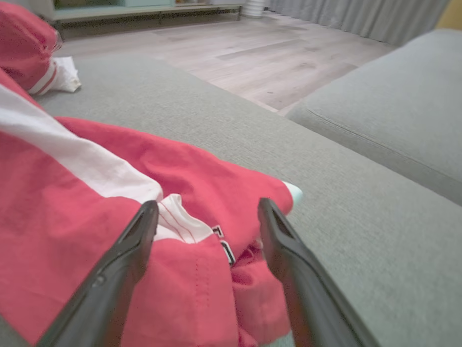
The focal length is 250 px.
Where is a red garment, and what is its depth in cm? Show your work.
Pixel: (30, 183)
Edge pixels: (16, 329), (114, 126)
Size in the image = √((114 − 16)² + (329 − 126)²) = 225 px
True size ≈ 14.3 cm
Depth = focal length × true size / size in the image = 250 × 14.3 / 225 = 15.9 cm
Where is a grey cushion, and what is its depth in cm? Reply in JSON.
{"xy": [421, 110], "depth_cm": 45.0}
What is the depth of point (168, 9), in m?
2.023
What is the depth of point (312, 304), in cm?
6.4
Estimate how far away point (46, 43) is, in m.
0.297
